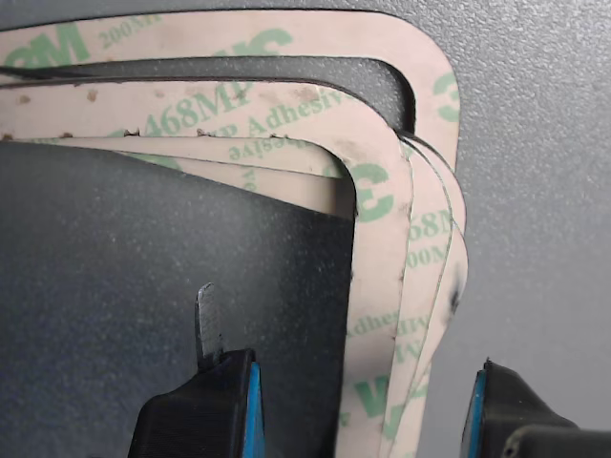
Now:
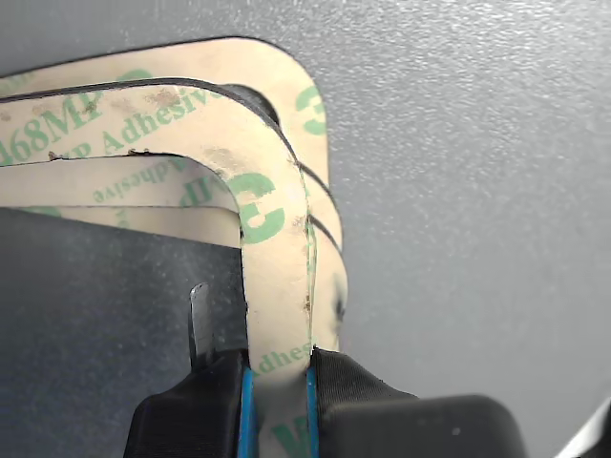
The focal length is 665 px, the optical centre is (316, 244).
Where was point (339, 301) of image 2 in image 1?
[456, 291]
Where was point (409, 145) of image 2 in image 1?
[528, 144]
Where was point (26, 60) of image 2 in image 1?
[152, 5]
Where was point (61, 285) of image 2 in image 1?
[153, 248]
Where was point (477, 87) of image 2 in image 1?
[593, 97]
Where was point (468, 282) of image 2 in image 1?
[562, 287]
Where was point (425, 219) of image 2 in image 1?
[533, 220]
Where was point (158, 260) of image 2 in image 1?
[265, 232]
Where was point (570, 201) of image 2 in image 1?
out of view
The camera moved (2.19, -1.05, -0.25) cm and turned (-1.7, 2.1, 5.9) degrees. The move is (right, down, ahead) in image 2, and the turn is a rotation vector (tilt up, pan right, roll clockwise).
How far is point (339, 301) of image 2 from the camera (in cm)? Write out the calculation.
In image 1: (456, 291)
Lens distortion: small
Corrected for the turn = (456, 291) rotated by (1.7, -2.1, -5.9) degrees = (434, 258)
Disparity in x = 434 - 339 = 95 px
Pixels from centre = 434 - 316 = 118 px
Depth = (focal length * move right - pixels from centre * move ahead) / disparity = (665 * 2.19 - 118 * (-0.25)) / 95 = (1456.35 - (-29.5)) / 95 = 1485.85 / 95 = 15.6 cm
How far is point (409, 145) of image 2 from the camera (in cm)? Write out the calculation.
In image 1: (528, 144)
Lens distortion: too large to triangulate
Depth: about 16.2 cm
